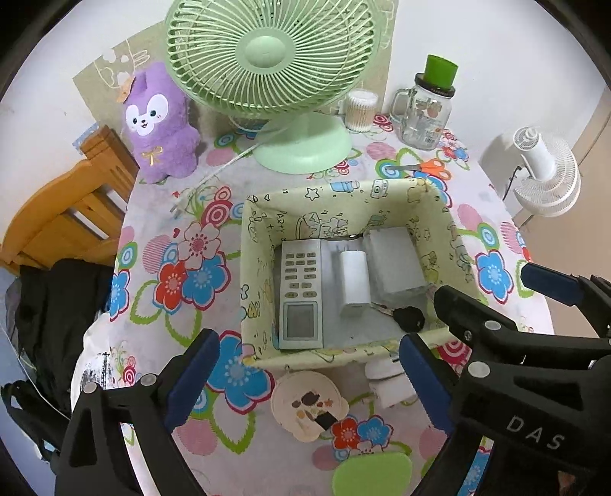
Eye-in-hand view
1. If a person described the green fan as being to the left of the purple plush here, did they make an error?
yes
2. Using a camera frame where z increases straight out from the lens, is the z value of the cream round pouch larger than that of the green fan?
no
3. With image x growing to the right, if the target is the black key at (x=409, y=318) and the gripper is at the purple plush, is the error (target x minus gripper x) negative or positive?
positive
